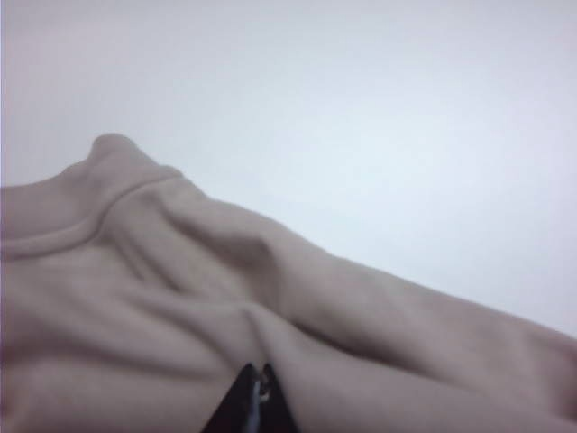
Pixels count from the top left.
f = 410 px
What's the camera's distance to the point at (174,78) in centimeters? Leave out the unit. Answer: 14.8
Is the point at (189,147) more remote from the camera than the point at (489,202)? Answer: Yes.
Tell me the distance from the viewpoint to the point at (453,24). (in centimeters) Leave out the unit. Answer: 11.3
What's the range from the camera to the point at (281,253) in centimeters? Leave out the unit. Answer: 11.5
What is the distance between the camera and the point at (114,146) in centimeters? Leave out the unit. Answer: 15.2
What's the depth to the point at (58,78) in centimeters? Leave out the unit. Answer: 17.3
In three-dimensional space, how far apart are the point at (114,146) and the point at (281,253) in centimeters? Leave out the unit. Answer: 8.1
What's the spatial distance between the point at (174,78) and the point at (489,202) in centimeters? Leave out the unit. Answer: 11.2
